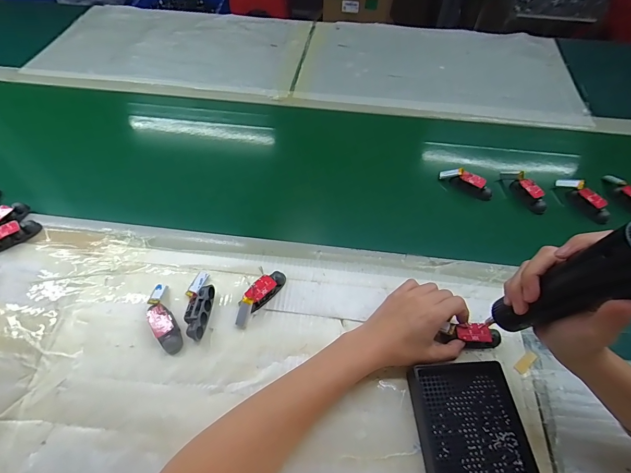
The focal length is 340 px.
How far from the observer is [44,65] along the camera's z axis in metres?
0.71

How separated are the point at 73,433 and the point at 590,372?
46.7cm

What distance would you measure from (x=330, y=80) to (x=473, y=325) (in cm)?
54.8

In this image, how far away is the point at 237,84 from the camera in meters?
0.69

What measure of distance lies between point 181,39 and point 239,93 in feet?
0.81

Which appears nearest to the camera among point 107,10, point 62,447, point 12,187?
point 62,447

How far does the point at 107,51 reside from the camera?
2.432 feet

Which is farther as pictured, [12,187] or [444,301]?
[12,187]

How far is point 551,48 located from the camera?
30.84 inches

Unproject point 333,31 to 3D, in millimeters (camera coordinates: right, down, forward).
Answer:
(43, -490, 822)

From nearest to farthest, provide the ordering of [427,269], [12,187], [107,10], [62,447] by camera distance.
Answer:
[62,447], [427,269], [107,10], [12,187]

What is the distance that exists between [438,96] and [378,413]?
0.61 m

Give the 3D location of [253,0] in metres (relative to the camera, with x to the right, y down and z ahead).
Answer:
(-0.335, -1.269, 1.850)

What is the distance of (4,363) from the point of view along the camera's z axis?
1.198ft

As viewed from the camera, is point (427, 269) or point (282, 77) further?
point (282, 77)

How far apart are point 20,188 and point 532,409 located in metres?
1.25

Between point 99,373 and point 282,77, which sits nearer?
point 99,373

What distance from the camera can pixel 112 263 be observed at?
1.442ft

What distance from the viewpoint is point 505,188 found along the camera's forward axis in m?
0.53

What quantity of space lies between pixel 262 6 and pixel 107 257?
192.4cm

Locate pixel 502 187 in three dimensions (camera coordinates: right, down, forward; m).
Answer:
(0.290, -0.075, 0.529)

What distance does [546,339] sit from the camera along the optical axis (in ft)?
0.96

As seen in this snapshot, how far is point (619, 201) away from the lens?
1.558 feet
